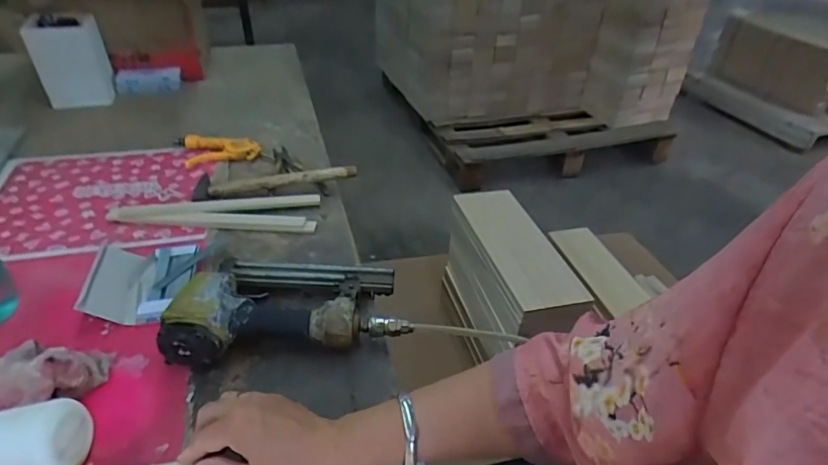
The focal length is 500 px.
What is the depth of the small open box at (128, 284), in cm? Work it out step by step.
Edges: (74, 309), (197, 245)
Physical size ~ 16.9 cm
Size in the image = sqrt((197 - 74)**2 + (309 - 245)**2) = 139 px
Depth = focal length * physical size / size in the image = 500 * 16.9 / 139 = 60.8 cm
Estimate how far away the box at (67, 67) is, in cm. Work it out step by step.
Edges: (52, 13), (86, 107)
Physical size ~ 20.0 cm
Size in the image = sqrt((86 - 52)**2 + (107 - 13)**2) = 100 px
Depth = focal length * physical size / size in the image = 500 * 20.0 / 100 = 100.0 cm
